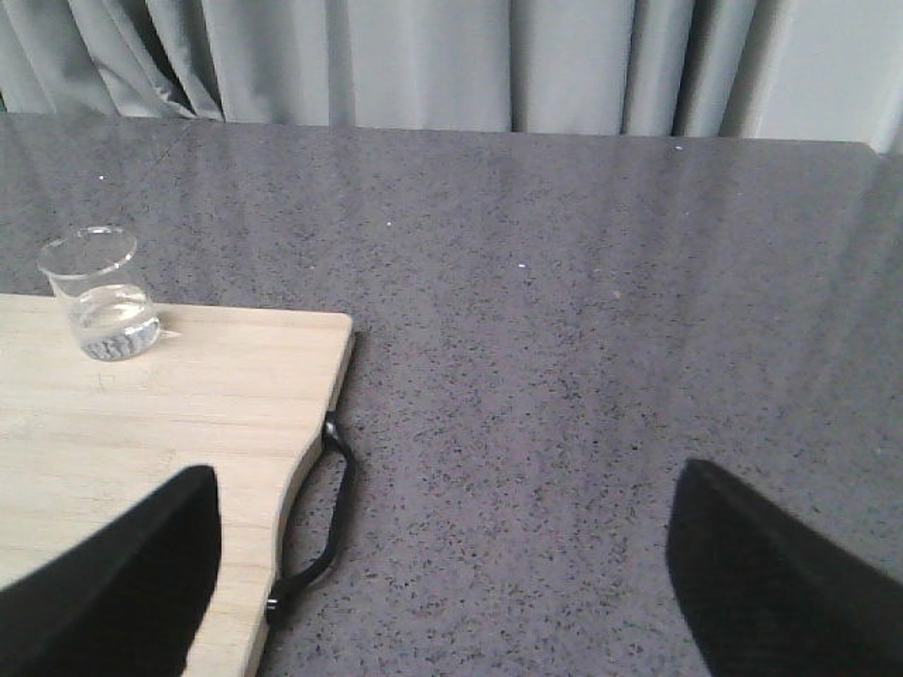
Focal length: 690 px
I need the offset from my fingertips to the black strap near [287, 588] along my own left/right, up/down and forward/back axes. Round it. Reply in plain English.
Travel 7 centimetres to the left, 13 centimetres down and 13 centimetres forward.
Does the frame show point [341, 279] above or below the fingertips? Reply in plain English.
In the frame, point [341, 279] is above the fingertips.
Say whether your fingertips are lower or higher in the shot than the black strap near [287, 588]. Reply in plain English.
In the shot, the fingertips appear higher than the black strap near [287, 588].
